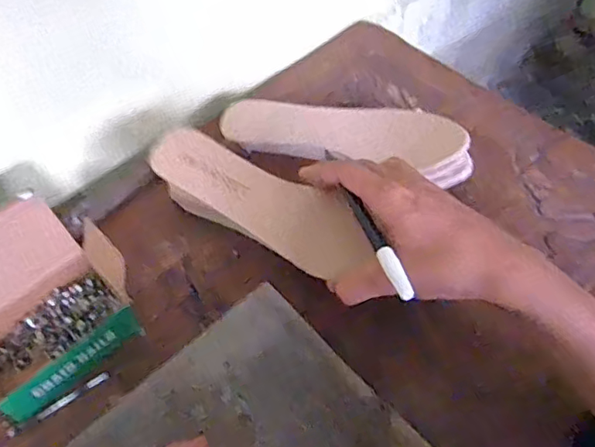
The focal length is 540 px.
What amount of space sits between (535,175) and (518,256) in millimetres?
236

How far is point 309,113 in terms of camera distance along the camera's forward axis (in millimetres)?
555

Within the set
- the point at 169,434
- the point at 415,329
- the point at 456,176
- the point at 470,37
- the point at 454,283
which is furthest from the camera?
the point at 470,37

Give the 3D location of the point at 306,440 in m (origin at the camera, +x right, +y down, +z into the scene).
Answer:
(0.005, 0.158, 0.395)

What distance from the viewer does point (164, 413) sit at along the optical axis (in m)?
0.414

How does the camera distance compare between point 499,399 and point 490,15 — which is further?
point 490,15

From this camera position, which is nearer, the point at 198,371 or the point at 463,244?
the point at 463,244

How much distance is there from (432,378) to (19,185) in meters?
0.405

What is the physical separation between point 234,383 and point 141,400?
0.076 meters

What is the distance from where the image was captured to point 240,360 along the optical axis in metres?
0.433

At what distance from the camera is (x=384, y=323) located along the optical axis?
464 millimetres

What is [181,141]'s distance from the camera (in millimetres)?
458

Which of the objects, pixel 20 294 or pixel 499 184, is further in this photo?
pixel 499 184

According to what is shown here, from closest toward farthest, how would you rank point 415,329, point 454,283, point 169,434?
1. point 454,283
2. point 169,434
3. point 415,329

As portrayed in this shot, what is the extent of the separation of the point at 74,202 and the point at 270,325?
10.40 inches

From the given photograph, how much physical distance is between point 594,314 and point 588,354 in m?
0.024

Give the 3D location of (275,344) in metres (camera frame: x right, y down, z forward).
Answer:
(-0.020, 0.098, 0.437)

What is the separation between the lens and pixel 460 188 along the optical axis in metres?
0.545

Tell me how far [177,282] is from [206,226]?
0.198 ft

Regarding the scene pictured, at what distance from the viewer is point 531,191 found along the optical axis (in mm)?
536

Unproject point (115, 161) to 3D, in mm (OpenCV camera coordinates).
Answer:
(-192, -64, 555)

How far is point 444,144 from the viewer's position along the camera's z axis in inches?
20.97

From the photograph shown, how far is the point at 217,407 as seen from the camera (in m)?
0.413
